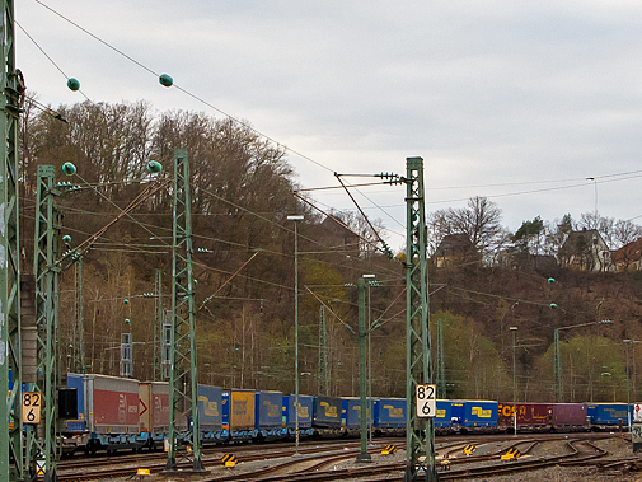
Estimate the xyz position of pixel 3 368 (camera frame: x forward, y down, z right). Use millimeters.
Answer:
(18715, 1879, -4678)

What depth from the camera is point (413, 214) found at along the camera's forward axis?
3359cm

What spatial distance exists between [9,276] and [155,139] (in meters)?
57.2

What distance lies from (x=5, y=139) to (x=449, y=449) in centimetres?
4860

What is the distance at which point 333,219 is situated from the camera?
6904cm

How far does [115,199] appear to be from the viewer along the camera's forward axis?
7016 centimetres

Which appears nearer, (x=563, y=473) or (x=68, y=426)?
(x=563, y=473)

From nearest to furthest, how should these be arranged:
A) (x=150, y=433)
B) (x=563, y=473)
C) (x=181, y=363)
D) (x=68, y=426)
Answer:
(x=563, y=473), (x=68, y=426), (x=150, y=433), (x=181, y=363)

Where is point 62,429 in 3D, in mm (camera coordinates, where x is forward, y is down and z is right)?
(51119, 7517, -10312)

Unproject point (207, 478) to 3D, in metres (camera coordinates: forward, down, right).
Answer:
(38.72, 7.08, -3.41)

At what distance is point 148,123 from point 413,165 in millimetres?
46230

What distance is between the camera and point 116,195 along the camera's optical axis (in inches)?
2769

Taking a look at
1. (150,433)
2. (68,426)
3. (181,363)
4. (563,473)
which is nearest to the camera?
(563,473)

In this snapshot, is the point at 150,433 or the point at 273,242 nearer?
the point at 150,433

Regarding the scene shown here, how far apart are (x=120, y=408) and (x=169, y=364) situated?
17893 mm

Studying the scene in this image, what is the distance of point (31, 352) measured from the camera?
20.2m

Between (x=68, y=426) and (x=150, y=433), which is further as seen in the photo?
(x=150, y=433)

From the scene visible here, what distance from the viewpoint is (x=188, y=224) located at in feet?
121

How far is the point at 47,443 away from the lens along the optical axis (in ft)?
98.3

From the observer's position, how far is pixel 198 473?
40.0 meters

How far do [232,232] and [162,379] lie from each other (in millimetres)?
9903

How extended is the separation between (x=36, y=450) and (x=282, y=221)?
42.9 m

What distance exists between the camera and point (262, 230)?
77348 mm
